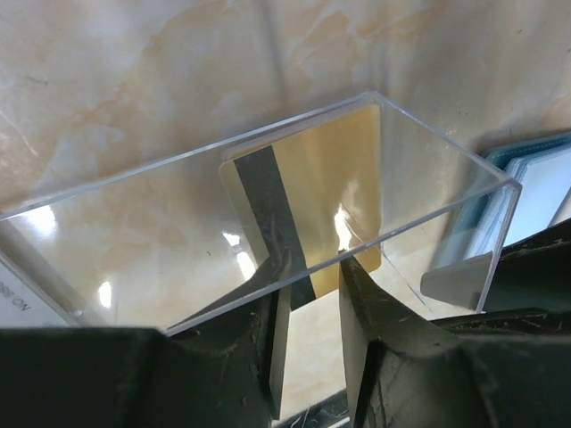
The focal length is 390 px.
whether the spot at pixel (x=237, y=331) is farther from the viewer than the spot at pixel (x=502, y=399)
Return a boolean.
true
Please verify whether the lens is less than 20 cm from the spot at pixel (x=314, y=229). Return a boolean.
true
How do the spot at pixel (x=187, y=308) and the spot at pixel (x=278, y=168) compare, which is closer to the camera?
The spot at pixel (x=278, y=168) sits closer.
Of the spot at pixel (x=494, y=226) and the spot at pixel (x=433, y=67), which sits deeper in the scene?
the spot at pixel (x=494, y=226)
